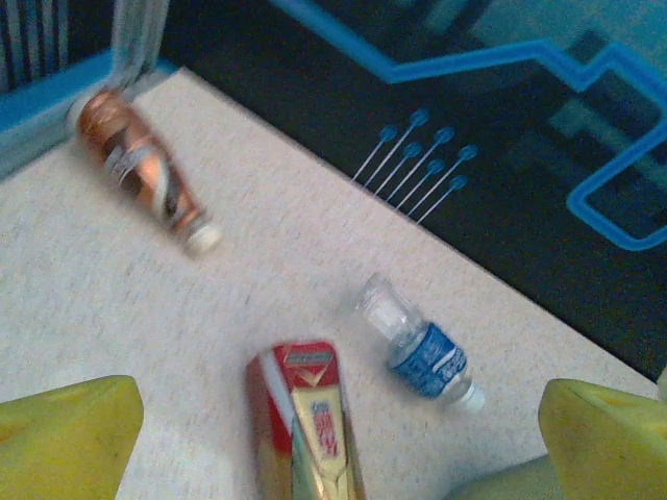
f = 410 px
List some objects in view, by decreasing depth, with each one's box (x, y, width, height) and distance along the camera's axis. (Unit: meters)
- clear plastic water bottle: [357, 274, 128, 140]; 0.371 m
- brown plastic bottle: [69, 89, 152, 167]; 0.339 m

